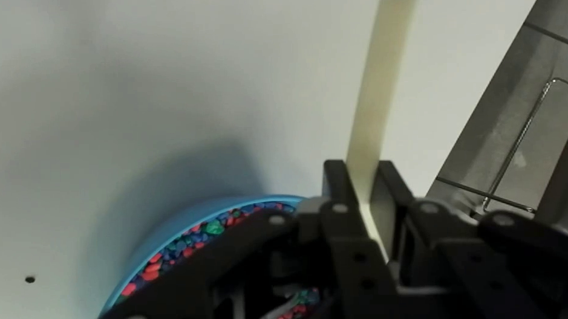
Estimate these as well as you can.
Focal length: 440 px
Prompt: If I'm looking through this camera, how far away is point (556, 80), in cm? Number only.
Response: 174.3

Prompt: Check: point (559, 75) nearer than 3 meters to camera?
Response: yes

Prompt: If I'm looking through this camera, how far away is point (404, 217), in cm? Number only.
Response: 14.3

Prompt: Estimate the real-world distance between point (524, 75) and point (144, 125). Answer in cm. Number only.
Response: 172.4

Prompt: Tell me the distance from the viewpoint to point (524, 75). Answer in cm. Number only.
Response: 164.9

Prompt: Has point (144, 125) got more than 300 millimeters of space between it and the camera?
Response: no

